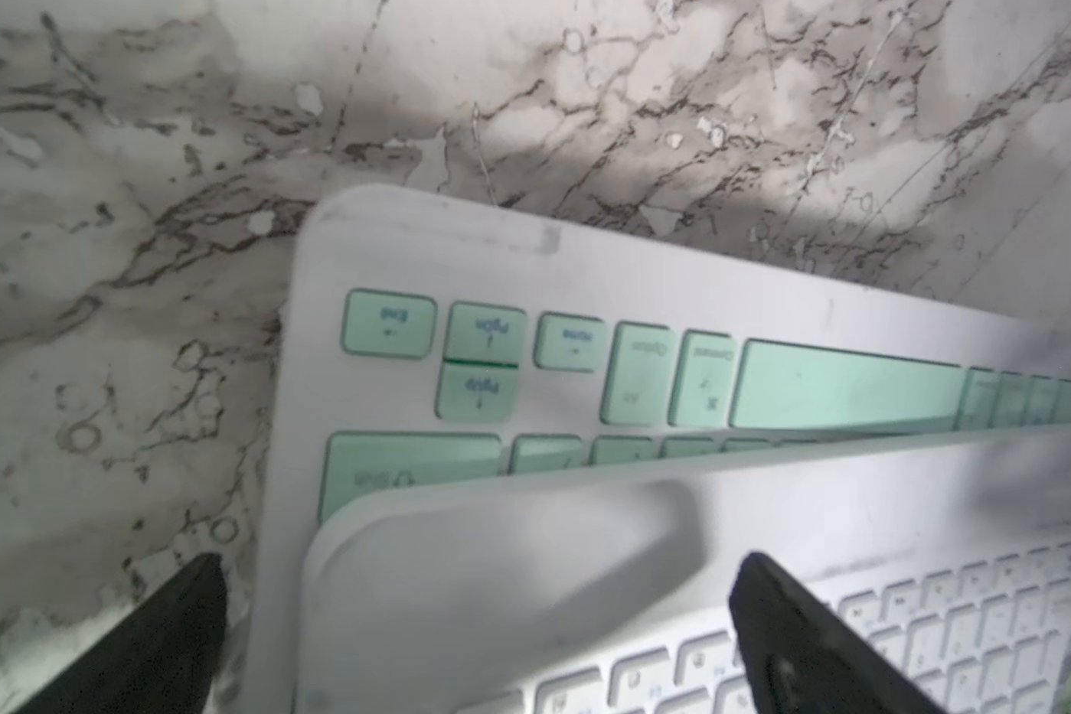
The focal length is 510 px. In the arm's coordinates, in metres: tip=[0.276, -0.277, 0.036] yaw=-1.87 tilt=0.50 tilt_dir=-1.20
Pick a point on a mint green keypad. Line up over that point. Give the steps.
Mint green keypad: at (572, 338)
Where the gripper would land: (429, 503)
Gap right in the image ≈ 0.016 m
Gap up in the image ≈ 0.043 m
Image right, in the arm's axes = (cos(yaw), sin(yaw)) = (cos(-1.87), sin(-1.87)) = (-0.295, -0.956)
Image up, in the arm's axes = (-sin(yaw), cos(yaw)) = (0.956, -0.295)
Move = gap right · image right + gap up · image up = 0.016 · (-0.295, -0.956) + 0.043 · (0.956, -0.295) = (0.036, -0.028) m
Target = tip + move = (0.276, -0.277) + (0.036, -0.028) = (0.312, -0.305) m
Distance to move = √(0.036² + (-0.028)²) = 0.046 m
Already lined up (within 0.02 m)? 0.046 ≥ 0.02, so no
